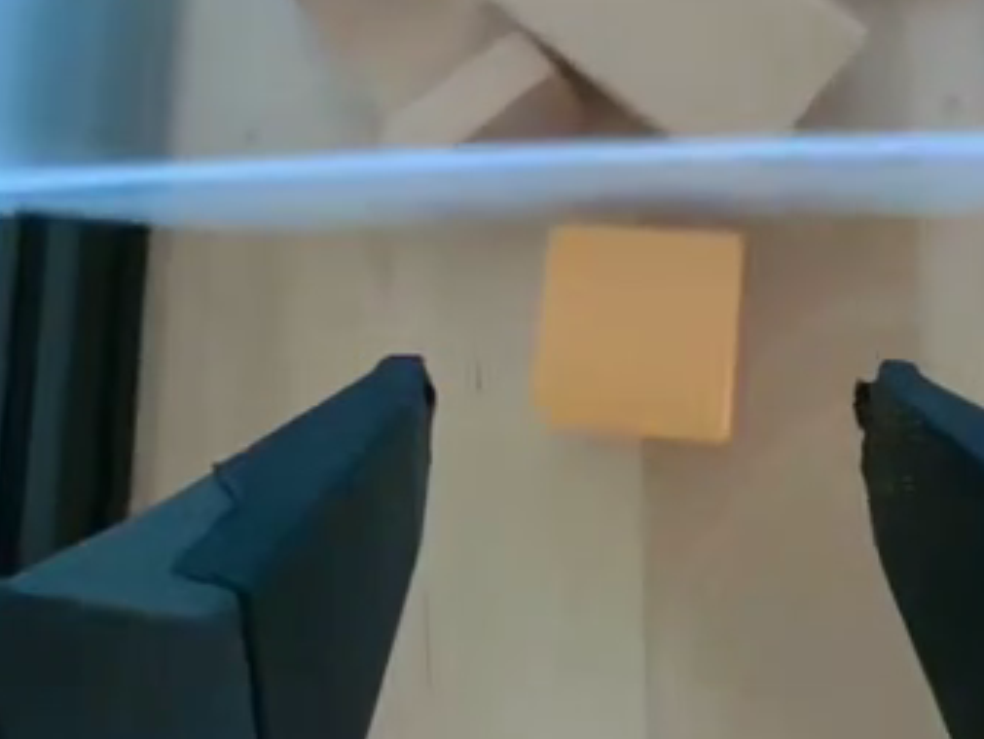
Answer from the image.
**which direction does the orange block at [640, 305] need to be dragged to reach the pale wood block at [398, 16], right or left?**
left

**Is the 60 mm finger gap too small to fit the orange block at [640, 305]? True or false?**
False

**With the orange block at [640, 305] as the reference, is the pale wood block at [398, 16] down or up on screen?**
up

